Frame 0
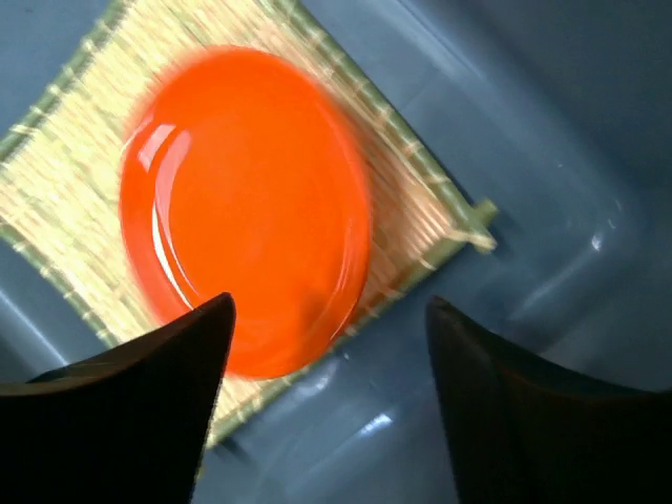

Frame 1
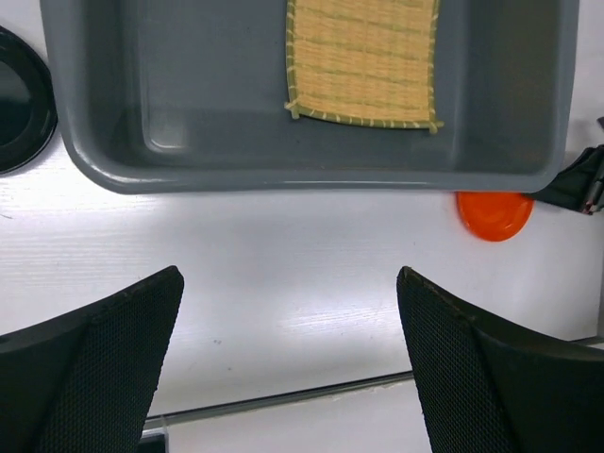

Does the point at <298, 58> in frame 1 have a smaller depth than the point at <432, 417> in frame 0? No
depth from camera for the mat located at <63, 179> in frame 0 9.2 inches
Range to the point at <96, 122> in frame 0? 8.9 inches
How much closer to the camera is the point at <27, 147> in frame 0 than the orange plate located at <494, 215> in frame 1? 14.0 inches
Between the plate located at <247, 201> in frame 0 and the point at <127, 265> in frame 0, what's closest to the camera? The plate located at <247, 201> in frame 0
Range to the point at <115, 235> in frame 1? 16.2 inches
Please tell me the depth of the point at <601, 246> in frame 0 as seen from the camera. 7.3 inches
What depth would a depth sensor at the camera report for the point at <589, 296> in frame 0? 7.1 inches
